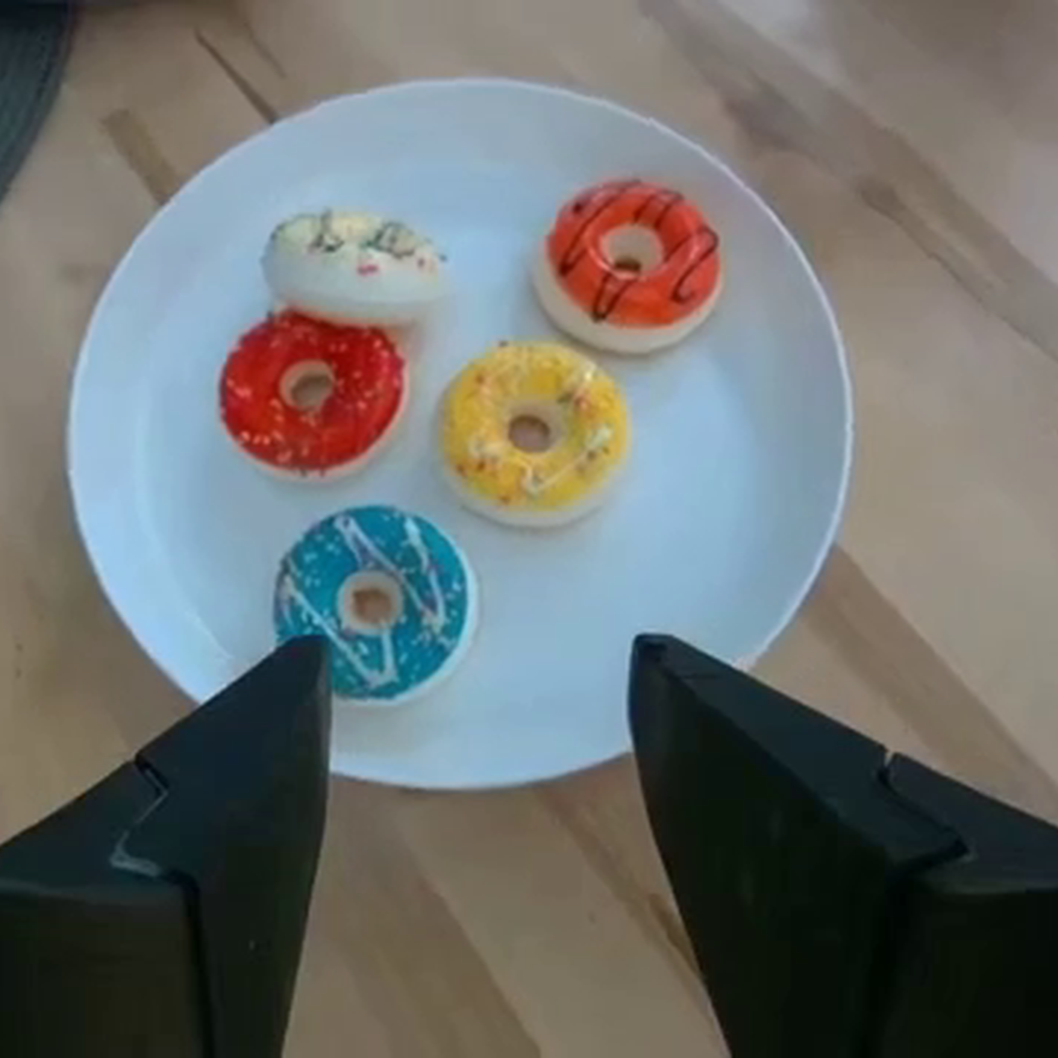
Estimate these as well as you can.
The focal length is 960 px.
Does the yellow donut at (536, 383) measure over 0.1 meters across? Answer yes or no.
no
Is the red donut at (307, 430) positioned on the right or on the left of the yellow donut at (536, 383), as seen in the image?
left
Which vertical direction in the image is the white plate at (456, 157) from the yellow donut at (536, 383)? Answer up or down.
up
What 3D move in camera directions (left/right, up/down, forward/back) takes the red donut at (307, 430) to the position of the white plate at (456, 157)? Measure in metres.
right by 0.040 meters, then up by 0.084 meters, then forward by 0.038 meters
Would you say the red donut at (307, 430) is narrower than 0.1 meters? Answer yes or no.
yes
